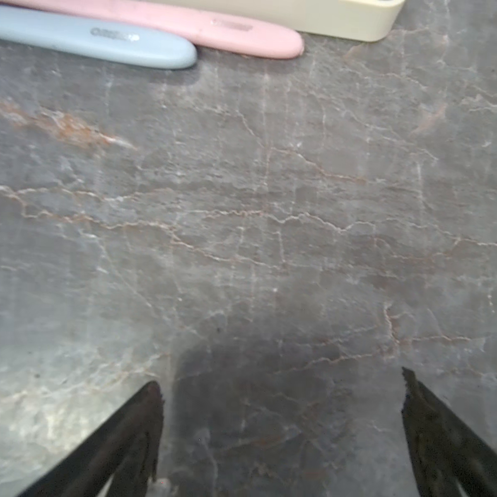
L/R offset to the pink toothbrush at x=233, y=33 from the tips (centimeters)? 2.3 left
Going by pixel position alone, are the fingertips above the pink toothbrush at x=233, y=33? no
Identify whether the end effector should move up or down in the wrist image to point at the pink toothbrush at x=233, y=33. up
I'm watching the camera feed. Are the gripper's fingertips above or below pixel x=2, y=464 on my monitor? above
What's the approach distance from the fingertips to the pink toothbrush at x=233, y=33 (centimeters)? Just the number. 8.8
